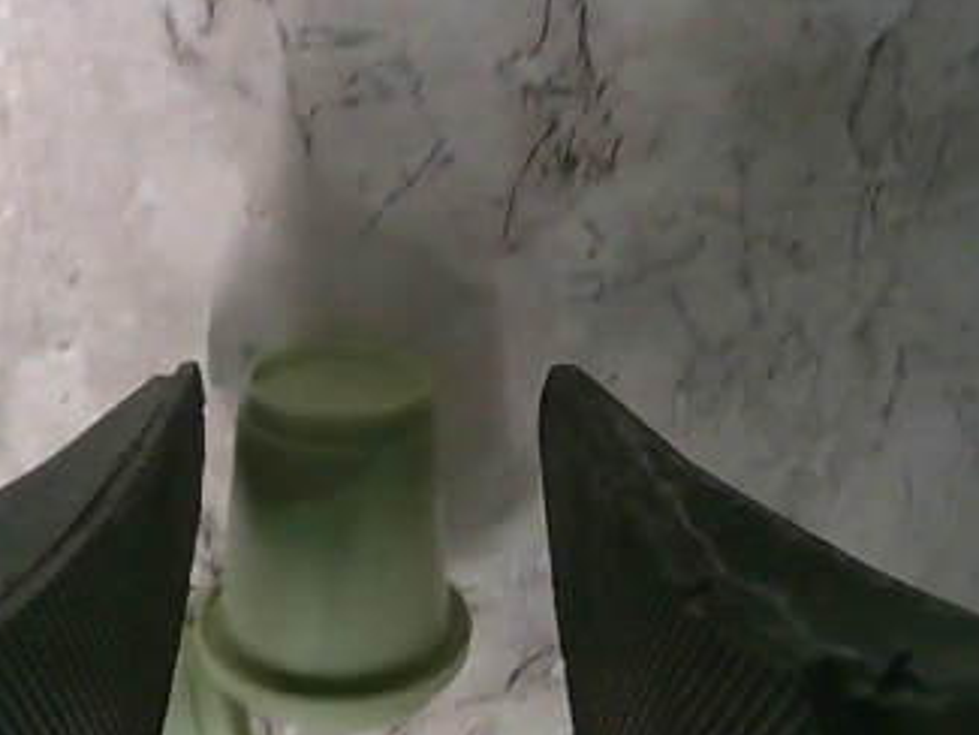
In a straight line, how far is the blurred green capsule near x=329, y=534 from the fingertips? The gap is 0.016 m.
